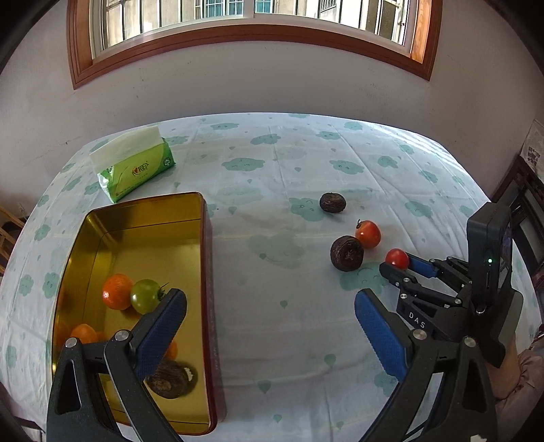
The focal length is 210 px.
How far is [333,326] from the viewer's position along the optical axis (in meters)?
0.186

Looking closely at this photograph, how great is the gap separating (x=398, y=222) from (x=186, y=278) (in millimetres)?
302

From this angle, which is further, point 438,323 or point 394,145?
point 394,145

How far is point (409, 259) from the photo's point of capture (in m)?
0.211

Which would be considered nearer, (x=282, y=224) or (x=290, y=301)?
(x=290, y=301)

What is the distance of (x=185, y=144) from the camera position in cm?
39.4

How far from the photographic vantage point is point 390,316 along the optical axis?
7.6 centimetres

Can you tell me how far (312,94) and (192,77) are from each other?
17.72 inches

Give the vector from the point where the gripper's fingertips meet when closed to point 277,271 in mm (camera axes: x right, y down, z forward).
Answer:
(8, 9, 94)

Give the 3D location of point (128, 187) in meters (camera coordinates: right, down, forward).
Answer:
(-0.236, -0.072, 0.285)

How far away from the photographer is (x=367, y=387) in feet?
0.470

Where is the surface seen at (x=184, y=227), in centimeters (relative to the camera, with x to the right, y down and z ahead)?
(-11.0, -0.4, 25.4)

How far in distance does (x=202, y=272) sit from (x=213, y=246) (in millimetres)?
79

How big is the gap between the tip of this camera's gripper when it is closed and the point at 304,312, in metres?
0.087

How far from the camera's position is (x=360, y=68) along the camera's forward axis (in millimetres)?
565

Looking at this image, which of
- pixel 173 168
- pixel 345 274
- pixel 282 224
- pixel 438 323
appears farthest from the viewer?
pixel 173 168

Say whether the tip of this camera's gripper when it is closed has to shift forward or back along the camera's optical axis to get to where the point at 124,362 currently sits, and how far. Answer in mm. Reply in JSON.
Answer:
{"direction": "back", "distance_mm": 83}

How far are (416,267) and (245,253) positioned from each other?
20.6 centimetres

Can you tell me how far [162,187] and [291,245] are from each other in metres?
0.228

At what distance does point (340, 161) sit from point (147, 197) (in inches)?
13.87

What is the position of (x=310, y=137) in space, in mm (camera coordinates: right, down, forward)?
(90, -209, 429)

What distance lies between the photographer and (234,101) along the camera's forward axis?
66.6 cm

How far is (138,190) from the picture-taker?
0.302 metres

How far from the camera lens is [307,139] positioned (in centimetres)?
42.1

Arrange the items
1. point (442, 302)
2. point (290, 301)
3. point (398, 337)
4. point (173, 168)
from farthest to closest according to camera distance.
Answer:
point (173, 168) > point (290, 301) > point (442, 302) > point (398, 337)

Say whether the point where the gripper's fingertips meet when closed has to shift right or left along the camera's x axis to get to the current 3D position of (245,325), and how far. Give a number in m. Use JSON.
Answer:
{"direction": "left", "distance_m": 0.024}

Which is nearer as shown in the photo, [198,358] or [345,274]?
[198,358]
